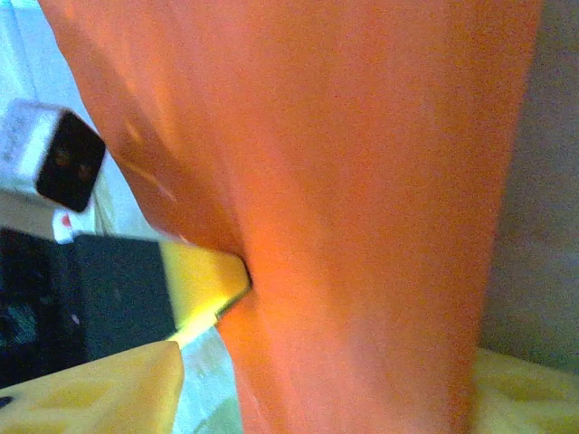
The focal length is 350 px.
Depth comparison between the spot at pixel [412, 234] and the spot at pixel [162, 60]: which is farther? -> The spot at pixel [162, 60].
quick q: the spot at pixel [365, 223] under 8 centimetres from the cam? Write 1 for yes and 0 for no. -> 0
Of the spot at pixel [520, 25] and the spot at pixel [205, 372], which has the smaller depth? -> The spot at pixel [520, 25].
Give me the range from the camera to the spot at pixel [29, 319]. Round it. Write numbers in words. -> Thirteen centimetres.
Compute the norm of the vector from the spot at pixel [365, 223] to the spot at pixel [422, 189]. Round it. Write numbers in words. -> Two centimetres.
